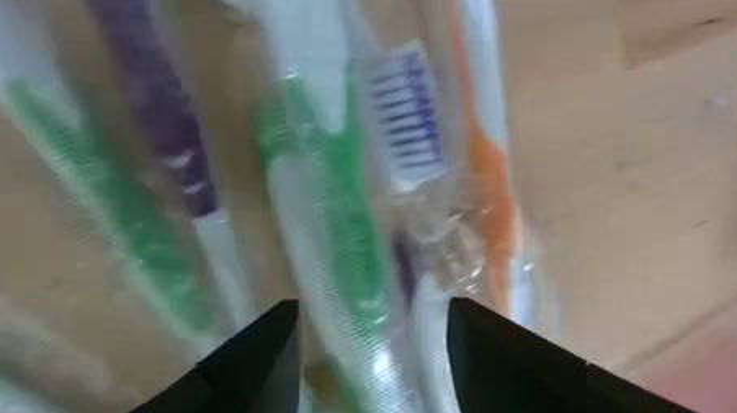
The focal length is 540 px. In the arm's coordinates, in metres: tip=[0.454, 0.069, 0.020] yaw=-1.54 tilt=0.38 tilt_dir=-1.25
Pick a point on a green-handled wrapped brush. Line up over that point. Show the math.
Green-handled wrapped brush: pixel (339, 257)
Spot straight below the gripper: (349, 296)
Gap right in the picture ~ -0.003 m
Gap up in the picture ~ 0.010 m
Picture right, in the arm's axes = (cos(yaw), sin(yaw)) = (cos(-1.54), sin(-1.54)) = (0.031, -1.000)
Picture up, in the arm's axes = (-sin(yaw), cos(yaw)) = (1.000, 0.031)
Move = gap right * picture right + gap up * picture up = -0.003 * (0.031, -1.000) + 0.010 * (1.000, 0.031) = (0.010, 0.003) m
New position = tip + move = (0.454, 0.069) + (0.010, 0.003) = (0.464, 0.072) m
Distance to move = sqrt(0.010**2 + 0.003**2) = 0.010 m
Lined up to begin with (within 0.02 m)? 0.010 < 0.02, so yes
